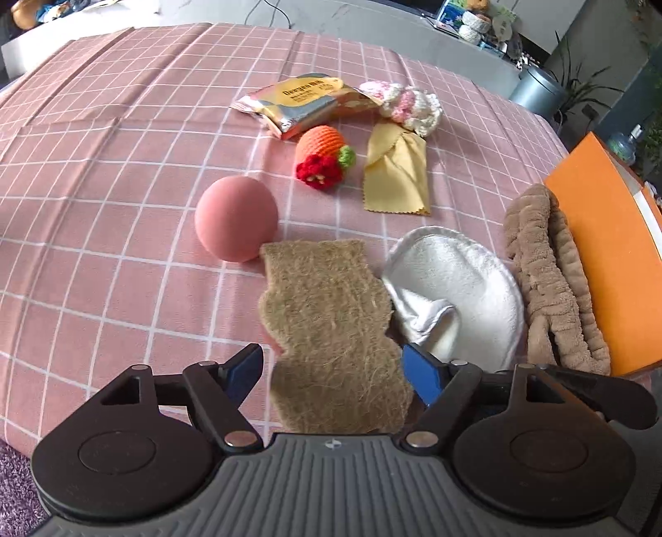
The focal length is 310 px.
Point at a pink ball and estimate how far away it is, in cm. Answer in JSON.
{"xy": [238, 211], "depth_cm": 16.8}
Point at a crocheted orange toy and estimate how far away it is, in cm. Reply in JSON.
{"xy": [322, 157], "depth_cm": 21.8}
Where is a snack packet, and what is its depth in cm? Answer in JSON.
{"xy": [290, 107], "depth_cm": 24.6}
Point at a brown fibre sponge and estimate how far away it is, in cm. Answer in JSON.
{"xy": [336, 377], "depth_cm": 15.0}
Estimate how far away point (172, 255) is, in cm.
19.1
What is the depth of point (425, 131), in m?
0.296
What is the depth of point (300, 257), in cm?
17.9
